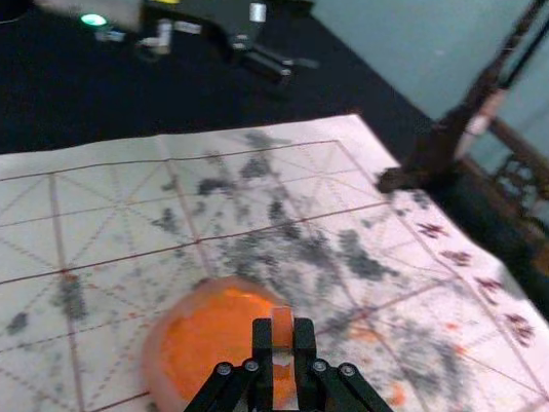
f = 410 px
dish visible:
true
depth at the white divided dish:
can't see any white divided dish
